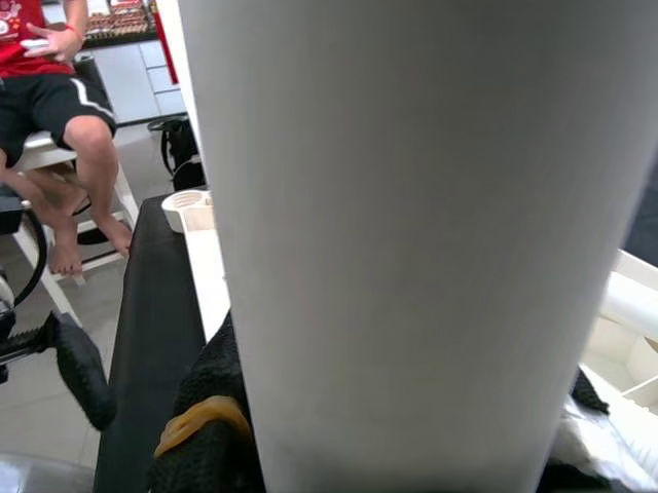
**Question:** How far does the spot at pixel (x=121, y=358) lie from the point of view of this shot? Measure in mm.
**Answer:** The spot at pixel (x=121, y=358) is at a depth of 343 millimeters.

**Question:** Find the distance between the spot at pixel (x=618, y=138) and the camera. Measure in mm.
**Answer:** From the viewpoint of this photo, the spot at pixel (x=618, y=138) is 43 millimeters away.

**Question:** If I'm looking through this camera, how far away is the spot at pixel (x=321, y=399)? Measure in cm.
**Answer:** The spot at pixel (x=321, y=399) has a depth from the camera of 5.8 centimeters.

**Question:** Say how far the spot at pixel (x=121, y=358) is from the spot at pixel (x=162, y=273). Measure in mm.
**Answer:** The distance separating the spot at pixel (x=121, y=358) and the spot at pixel (x=162, y=273) is roughly 118 millimeters.

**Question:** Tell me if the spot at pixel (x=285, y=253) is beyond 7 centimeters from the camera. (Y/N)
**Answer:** N

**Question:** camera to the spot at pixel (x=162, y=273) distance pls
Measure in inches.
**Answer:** The spot at pixel (x=162, y=273) lies at roughly 17.4 inches from the camera.

